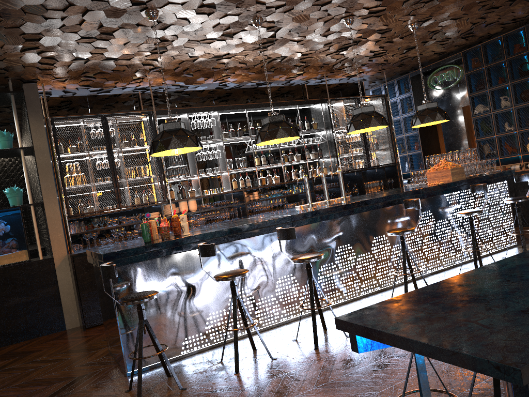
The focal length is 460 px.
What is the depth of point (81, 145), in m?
7.106
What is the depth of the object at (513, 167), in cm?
844.0
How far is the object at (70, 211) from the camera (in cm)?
700.8
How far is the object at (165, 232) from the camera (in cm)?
463.6
